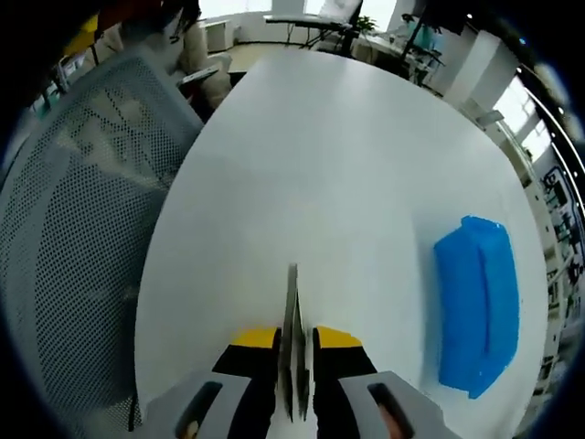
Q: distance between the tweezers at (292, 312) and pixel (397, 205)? about 141 millimetres
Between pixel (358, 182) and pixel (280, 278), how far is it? about 117 millimetres
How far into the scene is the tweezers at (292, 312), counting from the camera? about 124 millimetres
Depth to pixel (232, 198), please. about 153 millimetres
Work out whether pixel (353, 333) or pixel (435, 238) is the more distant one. pixel (435, 238)
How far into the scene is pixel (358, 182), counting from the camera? about 177 millimetres
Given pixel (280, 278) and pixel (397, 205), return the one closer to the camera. pixel (280, 278)
